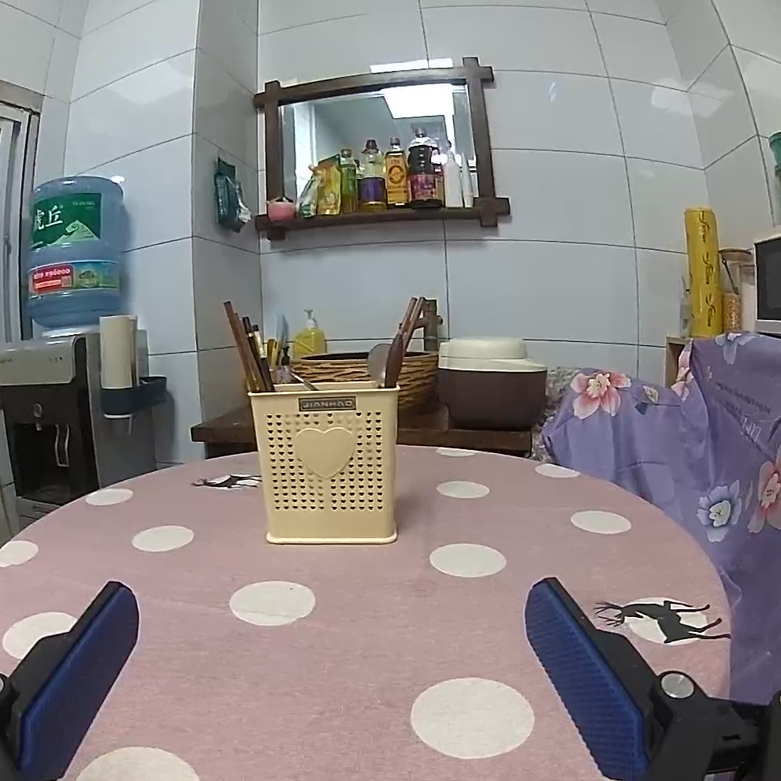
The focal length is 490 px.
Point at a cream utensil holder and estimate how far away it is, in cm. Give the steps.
Location: (329, 444)
Edges: (323, 384), (323, 543)
Size in the image = 543 − 384 = 159 px
Physical size ≈ 16.1 cm
Depth = focal length × physical size / size in the image = 490 × 16.1 / 159 = 49.6 cm
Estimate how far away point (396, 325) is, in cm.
142.0
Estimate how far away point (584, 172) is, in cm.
113.7
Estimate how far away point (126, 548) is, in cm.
48.1
